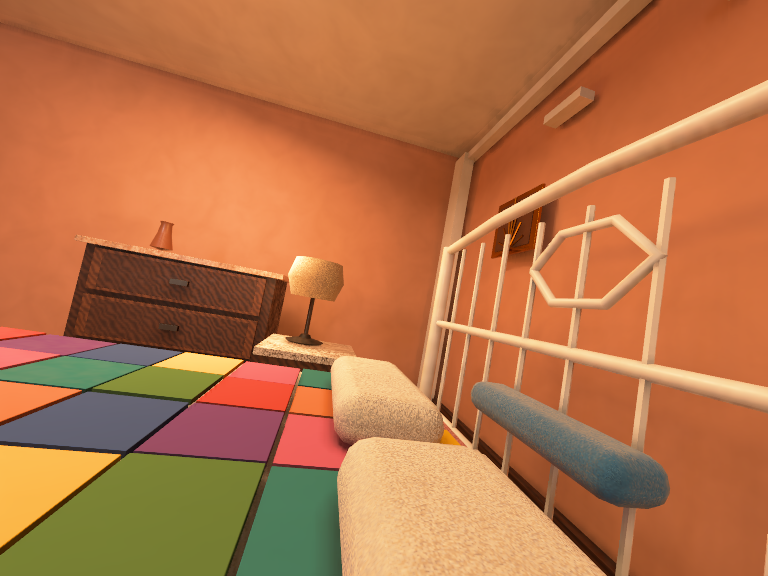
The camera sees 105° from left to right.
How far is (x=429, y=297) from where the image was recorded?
3566 mm

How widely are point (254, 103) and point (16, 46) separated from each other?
2.179 metres

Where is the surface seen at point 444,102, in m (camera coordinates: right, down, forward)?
(0.576, -1.765, 2.796)

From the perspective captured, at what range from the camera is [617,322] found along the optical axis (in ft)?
4.545

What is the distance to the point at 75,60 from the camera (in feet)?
9.613

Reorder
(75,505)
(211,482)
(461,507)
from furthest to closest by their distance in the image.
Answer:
(211,482) > (75,505) > (461,507)

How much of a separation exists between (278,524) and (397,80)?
3.128 m

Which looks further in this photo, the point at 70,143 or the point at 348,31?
the point at 70,143

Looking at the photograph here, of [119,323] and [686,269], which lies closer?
[686,269]

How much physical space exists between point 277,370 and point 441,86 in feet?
8.877

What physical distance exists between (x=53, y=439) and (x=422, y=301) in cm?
318.8

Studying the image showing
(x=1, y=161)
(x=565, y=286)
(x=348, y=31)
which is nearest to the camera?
(x=565, y=286)

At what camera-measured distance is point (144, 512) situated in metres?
0.423

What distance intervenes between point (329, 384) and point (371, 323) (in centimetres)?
220.1

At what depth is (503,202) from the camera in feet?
8.499

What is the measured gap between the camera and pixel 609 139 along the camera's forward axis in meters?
1.628

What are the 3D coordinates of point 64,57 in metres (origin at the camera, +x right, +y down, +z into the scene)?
(-3.167, -2.285, 2.913)

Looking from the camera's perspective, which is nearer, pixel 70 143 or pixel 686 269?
pixel 686 269

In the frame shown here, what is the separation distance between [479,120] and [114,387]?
132.48 inches

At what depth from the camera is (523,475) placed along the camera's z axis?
1766 mm

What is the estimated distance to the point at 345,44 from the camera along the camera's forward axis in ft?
7.750

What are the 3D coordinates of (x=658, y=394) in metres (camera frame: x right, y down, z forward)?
(1.091, 0.423, 1.168)

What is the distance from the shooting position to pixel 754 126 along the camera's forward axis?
104.0 cm
